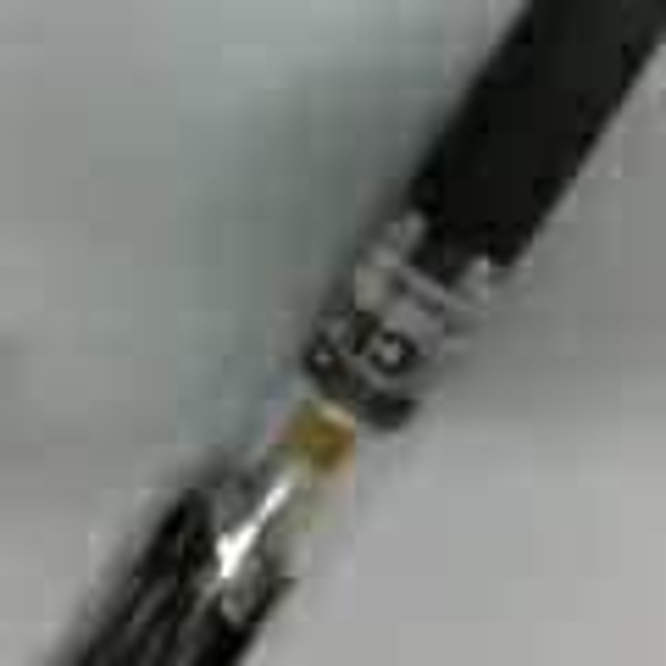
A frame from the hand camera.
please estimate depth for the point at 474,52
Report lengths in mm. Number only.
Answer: 75
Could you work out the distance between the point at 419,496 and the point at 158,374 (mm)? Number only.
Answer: 30
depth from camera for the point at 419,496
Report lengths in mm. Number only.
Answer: 91
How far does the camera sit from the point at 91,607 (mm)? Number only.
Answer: 95
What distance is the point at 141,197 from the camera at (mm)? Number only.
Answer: 79
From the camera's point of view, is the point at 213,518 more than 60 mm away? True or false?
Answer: true
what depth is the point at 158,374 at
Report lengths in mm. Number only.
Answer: 85
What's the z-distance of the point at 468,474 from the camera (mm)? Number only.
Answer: 90
